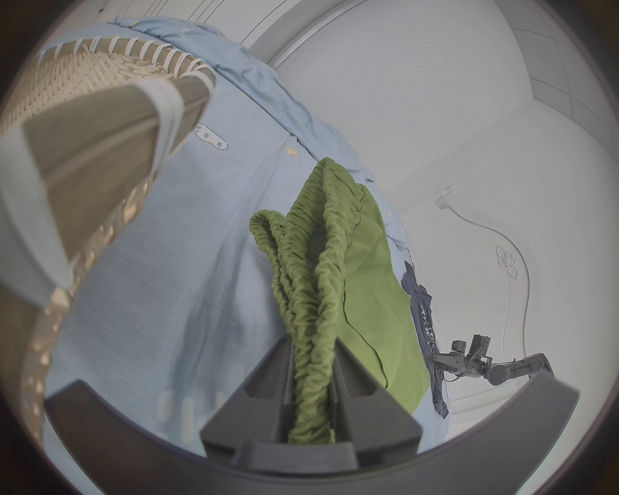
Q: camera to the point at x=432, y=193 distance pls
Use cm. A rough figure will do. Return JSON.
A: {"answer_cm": 119}
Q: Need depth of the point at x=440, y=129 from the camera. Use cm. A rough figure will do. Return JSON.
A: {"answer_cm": 111}
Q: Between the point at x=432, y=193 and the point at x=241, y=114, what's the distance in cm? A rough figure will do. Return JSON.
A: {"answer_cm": 152}
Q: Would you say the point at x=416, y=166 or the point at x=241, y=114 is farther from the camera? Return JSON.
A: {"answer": "point at x=416, y=166"}
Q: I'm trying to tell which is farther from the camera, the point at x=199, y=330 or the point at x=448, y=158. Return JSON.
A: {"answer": "point at x=448, y=158"}
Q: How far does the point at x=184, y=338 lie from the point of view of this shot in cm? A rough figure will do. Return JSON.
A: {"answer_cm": 7}
